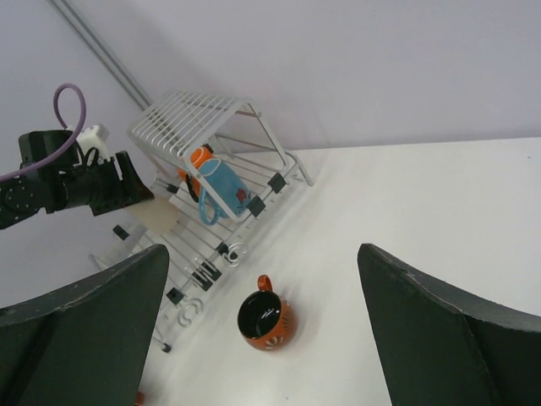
Is point (x=98, y=357) farther from the camera than point (x=51, y=249)? Answer: No
Quick one: depth of point (x=386, y=139)? Round it. Answer: 66 centimetres
What's the depth to point (x=507, y=274)? Round it. Answer: 41 centimetres
Farther one, point (x=388, y=375) or point (x=357, y=272)? Answer: Point (x=357, y=272)
